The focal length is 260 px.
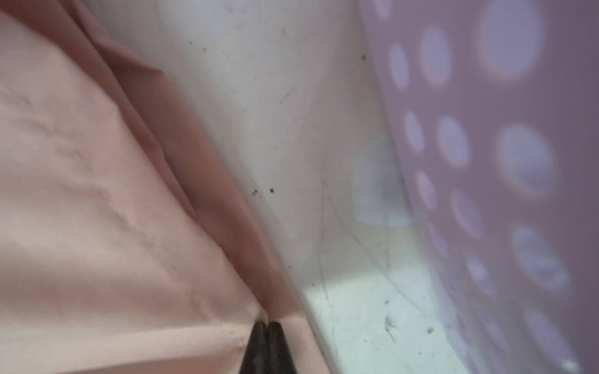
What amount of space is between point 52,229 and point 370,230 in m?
0.103

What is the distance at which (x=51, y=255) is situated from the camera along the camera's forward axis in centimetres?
6.9

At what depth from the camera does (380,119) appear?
8.7 centimetres

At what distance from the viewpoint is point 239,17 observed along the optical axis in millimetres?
75

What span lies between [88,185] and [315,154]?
70 millimetres

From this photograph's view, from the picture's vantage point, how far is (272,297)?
0.328 ft

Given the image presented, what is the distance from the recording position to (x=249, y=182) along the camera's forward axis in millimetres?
89

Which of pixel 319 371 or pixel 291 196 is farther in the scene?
pixel 319 371

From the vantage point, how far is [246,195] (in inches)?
3.57

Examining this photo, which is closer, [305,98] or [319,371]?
[305,98]

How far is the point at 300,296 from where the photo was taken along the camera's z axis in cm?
10.4

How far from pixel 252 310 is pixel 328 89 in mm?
79

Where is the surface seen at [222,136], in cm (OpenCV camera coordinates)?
(-2.6, -1.6, 8.4)

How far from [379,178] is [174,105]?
71mm

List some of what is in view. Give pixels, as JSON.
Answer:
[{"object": "lavender perforated basket", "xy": [503, 146]}]

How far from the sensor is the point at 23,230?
65 millimetres

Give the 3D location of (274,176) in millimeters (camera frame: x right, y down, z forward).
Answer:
(-9, -3, 90)
